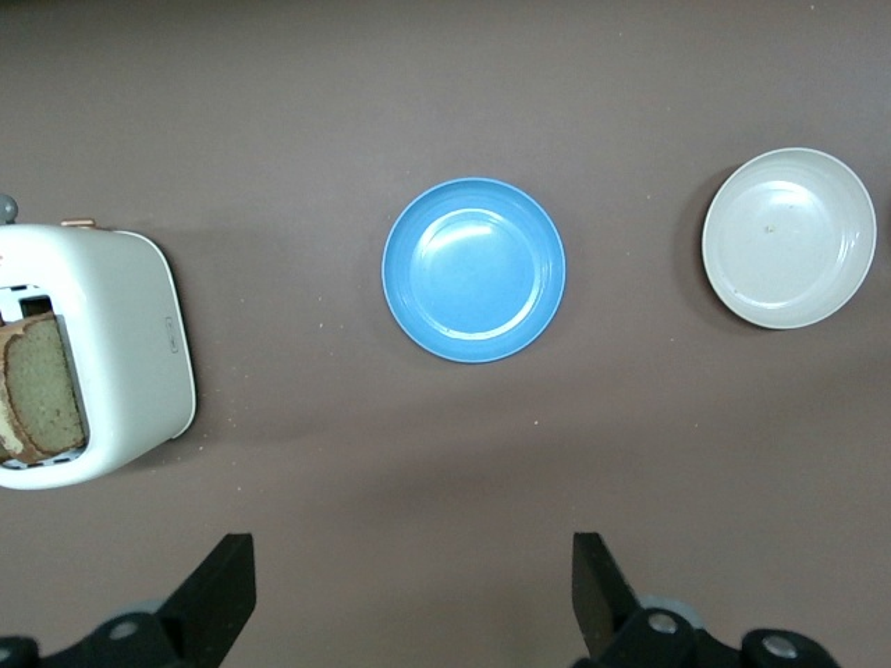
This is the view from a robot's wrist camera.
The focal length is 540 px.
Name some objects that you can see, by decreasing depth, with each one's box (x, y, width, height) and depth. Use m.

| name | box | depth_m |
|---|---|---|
| white plate | [702, 148, 174, 180] | 0.607 |
| blue plate | [381, 178, 184, 185] | 0.599 |
| white toaster | [0, 224, 196, 266] | 0.469 |
| bread slice | [0, 312, 85, 151] | 0.405 |

